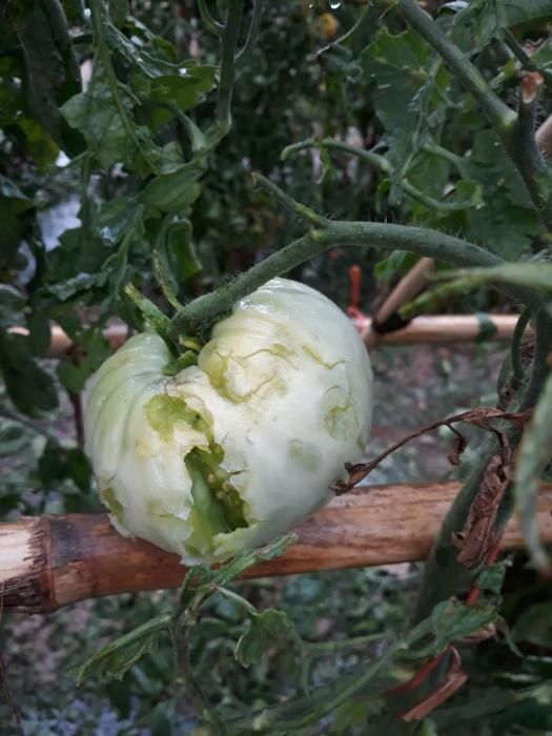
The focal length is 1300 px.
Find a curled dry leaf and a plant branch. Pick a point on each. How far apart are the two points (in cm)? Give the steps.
Curled dry leaf: at (455, 449), depth ≈ 38.3 cm
Plant branch: at (328, 241), depth ≈ 34.4 cm
Offset in the image plane ≈ 7.0 cm
Depth offset = 38.3 - 34.4 = 3.9 cm
Total distance = √(offset in the image plane² + depth offset²) = √(7.0² + 3.9²) = 8.0 cm
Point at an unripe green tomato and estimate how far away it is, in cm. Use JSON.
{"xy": [230, 426], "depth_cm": 37.7}
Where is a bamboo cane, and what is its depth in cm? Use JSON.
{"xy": [364, 327], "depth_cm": 72.9}
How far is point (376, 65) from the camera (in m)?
0.489
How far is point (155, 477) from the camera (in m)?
0.379
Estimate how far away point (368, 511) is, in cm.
44.6
